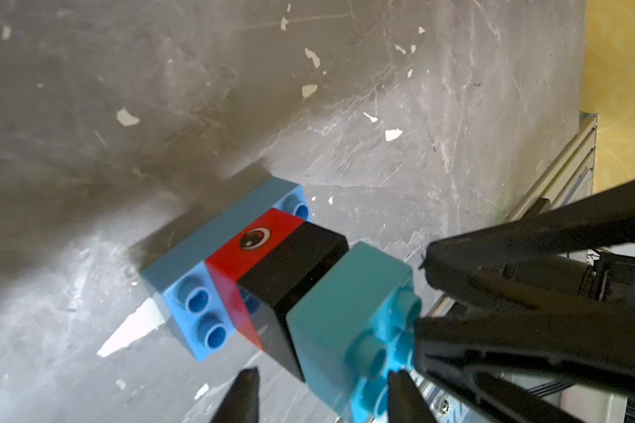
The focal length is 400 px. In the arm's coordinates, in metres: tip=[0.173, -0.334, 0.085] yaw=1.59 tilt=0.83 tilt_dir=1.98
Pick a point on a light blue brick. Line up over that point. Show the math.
Light blue brick: pixel (352, 320)
Going straight down, the gripper lands at: (204, 308)
Gap right in the picture ≈ 0.012 m
Gap up in the picture ≈ 0.013 m (measured in the arm's xy plane; from this camera angle, the point appears below the landing spot)
Picture right, in the arm's axes = (cos(yaw), sin(yaw)) = (cos(1.59), sin(1.59)) = (-0.019, 1.000)
Picture up, in the arm's axes = (-sin(yaw), cos(yaw)) = (-1.000, -0.019)
Move = gap right × picture right + gap up × picture up = 0.012 × (-0.019, 1.000) + 0.013 × (-1.000, -0.019) = (-0.013, 0.012) m
Goal = tip + move = (0.173, -0.334) + (-0.013, 0.012) = (0.160, -0.322) m
Distance to move = √((-0.013)² + 0.012²) = 0.018 m
Already lined up (within 0.02 m)? 0.018 < 0.02, so yes
